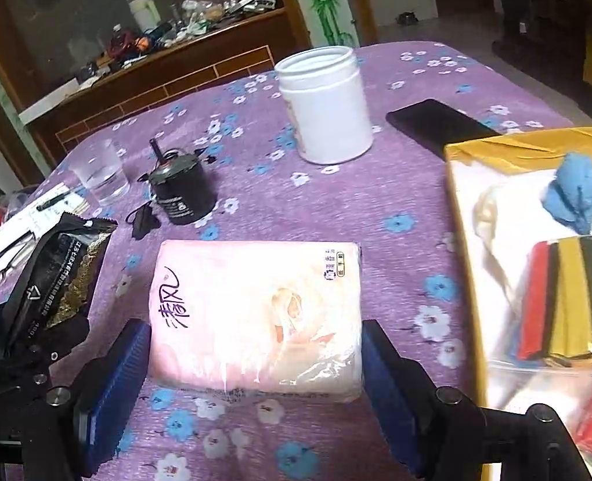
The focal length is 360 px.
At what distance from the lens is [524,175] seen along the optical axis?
25.5 cm

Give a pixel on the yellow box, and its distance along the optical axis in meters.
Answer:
(468, 250), 0.187 meters

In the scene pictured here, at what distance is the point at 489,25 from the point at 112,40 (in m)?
4.023

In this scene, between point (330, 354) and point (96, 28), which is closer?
point (330, 354)

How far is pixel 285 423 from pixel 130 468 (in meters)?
0.101

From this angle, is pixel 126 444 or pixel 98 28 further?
pixel 98 28

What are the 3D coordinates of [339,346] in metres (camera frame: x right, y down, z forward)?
(0.014, 0.033, 0.108)

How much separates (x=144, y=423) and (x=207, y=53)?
1217 mm

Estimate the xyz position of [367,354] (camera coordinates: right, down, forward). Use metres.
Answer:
(0.022, 0.035, 0.104)

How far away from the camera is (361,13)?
1131mm

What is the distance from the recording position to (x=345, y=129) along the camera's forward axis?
0.342 meters

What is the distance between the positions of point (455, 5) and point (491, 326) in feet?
16.913

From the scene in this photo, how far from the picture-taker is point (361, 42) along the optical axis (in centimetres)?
125.7

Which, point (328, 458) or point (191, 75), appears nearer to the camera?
point (328, 458)

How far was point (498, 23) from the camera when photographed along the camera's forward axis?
10.442 ft

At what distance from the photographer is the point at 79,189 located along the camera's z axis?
20.49 inches

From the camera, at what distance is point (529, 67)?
210.9cm

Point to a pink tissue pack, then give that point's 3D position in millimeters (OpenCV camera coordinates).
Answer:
(256, 314), at (-12, 24, 112)

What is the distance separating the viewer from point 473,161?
0.265 metres
